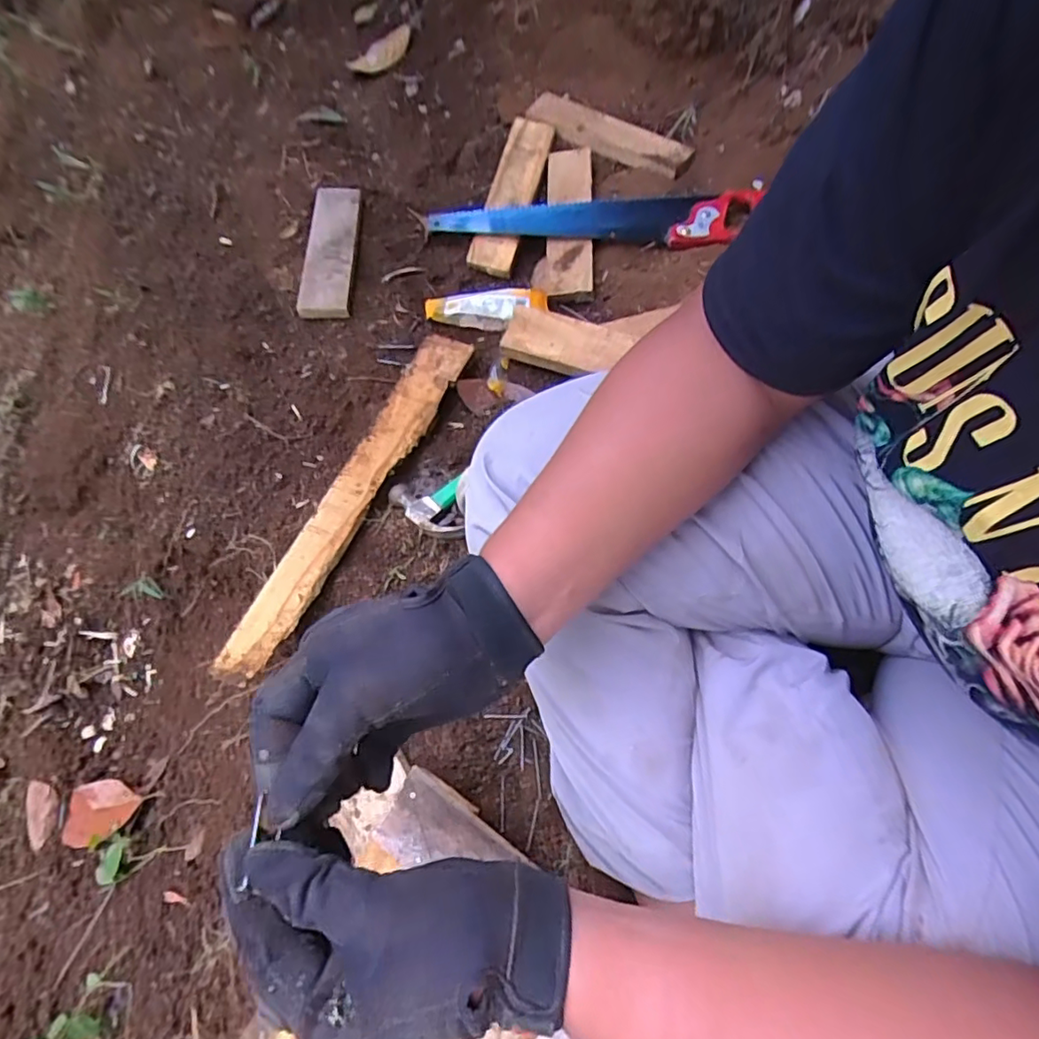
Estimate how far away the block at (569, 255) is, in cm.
78.3
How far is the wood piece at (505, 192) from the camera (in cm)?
81.2
